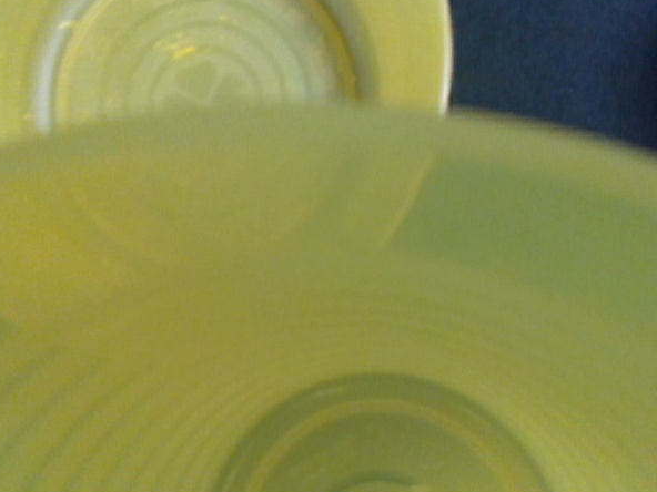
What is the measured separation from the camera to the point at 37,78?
0.599ft

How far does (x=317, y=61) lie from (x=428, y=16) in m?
0.045

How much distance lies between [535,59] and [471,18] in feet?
0.070

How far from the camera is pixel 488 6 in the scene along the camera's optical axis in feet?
0.623

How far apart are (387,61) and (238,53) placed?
4.5 centimetres

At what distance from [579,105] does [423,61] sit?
0.060 meters

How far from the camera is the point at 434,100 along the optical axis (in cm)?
14.8

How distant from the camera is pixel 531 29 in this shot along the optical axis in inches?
7.46

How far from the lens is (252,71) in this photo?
18.8 centimetres

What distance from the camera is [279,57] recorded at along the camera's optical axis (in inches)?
7.38

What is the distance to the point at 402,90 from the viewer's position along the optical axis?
16.3cm

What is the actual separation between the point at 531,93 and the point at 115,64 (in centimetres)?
11.5

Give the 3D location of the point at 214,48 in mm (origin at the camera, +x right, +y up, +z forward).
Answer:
(-31, 55, 188)

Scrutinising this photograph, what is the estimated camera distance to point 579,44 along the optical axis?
18.9cm

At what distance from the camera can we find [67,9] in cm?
18.5

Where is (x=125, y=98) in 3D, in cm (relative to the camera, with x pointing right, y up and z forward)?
(-5.5, 4.1, 18.7)

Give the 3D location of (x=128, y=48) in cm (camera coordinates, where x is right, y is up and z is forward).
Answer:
(-5.5, 5.4, 18.8)

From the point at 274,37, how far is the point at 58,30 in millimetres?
58
